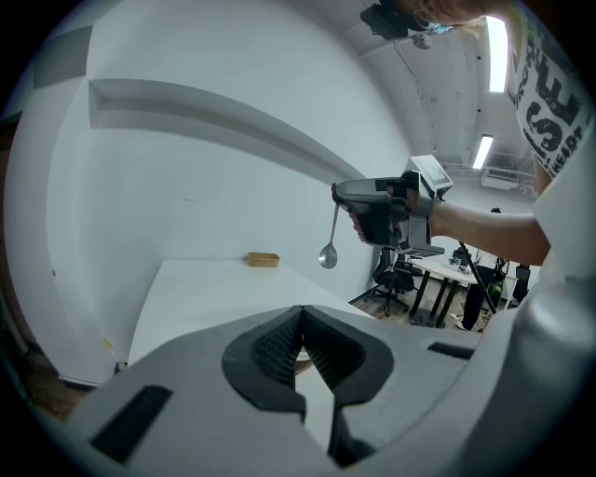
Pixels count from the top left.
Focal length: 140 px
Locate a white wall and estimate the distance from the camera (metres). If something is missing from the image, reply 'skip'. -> 187,187, 0.541 metres
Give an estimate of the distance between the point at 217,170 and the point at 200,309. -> about 0.634 metres
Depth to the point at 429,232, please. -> about 0.170 metres
